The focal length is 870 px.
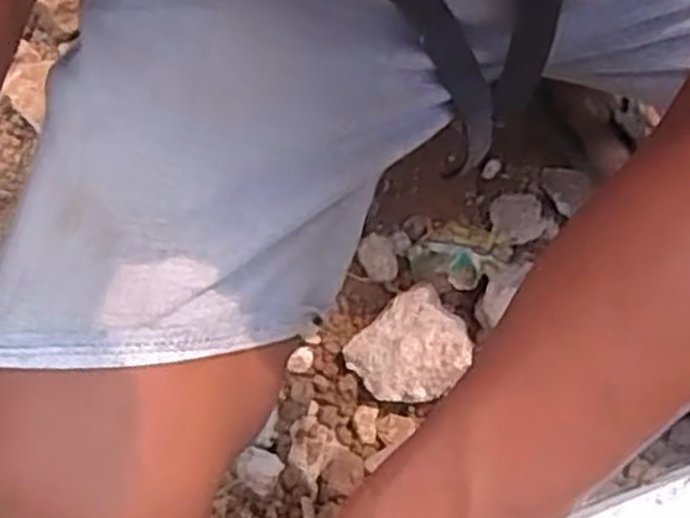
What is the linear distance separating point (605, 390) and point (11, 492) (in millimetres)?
239

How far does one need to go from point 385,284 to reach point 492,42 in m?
0.287

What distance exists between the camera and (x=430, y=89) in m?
0.503

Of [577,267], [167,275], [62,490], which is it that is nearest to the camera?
[577,267]

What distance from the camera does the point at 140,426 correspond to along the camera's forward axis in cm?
37.0

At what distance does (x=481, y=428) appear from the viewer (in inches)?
12.08

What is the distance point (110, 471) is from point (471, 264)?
404 millimetres

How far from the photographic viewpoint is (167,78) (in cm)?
42.3

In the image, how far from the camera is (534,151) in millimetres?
771

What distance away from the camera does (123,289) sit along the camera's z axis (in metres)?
0.388

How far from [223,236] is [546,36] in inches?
8.41

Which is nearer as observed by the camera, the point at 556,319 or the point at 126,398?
the point at 556,319

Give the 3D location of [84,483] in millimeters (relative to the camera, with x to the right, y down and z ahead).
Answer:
(-107, 93, 357)

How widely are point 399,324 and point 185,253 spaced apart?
31.9cm

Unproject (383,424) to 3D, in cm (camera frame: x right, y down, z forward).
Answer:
(3.0, 13.1, 68.9)

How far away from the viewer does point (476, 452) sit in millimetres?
308

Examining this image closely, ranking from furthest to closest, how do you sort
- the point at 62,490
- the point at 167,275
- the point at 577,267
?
1. the point at 167,275
2. the point at 62,490
3. the point at 577,267

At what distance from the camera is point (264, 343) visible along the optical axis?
42.7cm

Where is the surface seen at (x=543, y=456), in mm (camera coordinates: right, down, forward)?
(69, 69, 304)

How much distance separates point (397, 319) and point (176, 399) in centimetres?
32.9

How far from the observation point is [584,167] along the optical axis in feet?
2.466

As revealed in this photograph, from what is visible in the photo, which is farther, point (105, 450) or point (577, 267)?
point (105, 450)

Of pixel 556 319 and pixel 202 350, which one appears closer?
pixel 556 319
